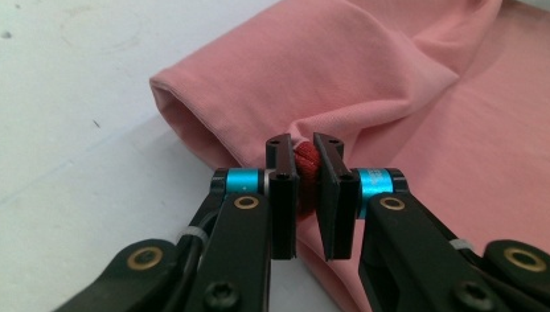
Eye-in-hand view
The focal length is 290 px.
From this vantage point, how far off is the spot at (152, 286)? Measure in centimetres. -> approximately 5.1 cm
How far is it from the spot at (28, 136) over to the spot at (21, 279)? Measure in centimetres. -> approximately 7.1 cm
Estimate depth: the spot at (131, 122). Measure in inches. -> approximately 6.0 in
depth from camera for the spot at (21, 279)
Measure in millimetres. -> approximately 107 mm
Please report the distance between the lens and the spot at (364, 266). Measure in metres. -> approximately 0.075 m
